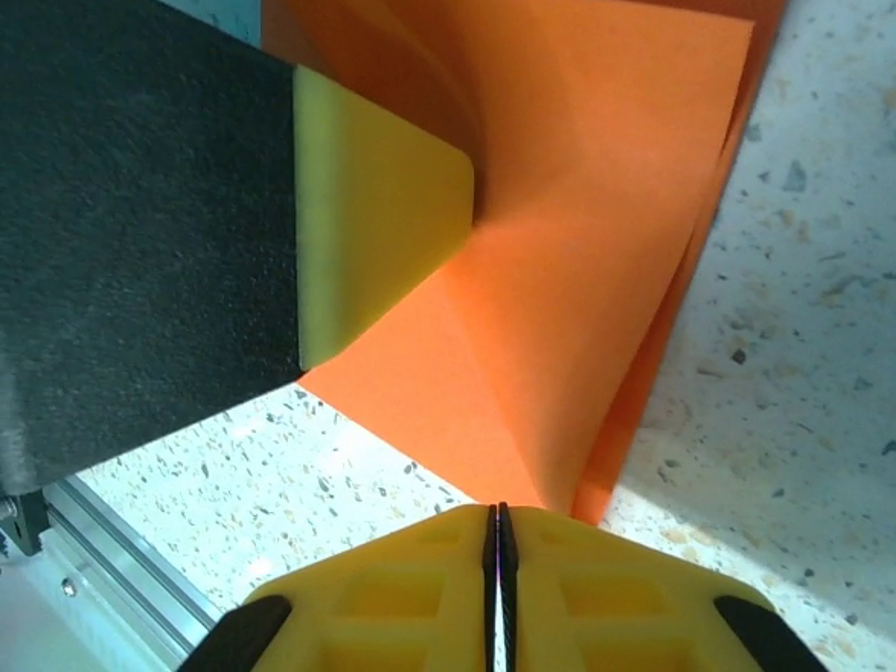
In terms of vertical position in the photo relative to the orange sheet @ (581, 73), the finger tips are further down.
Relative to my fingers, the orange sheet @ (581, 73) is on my right.
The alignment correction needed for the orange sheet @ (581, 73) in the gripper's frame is 1 centimetre to the right and 7 centimetres up.
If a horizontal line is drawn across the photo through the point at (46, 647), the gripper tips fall above it.
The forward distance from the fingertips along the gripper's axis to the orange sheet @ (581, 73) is 2 centimetres.
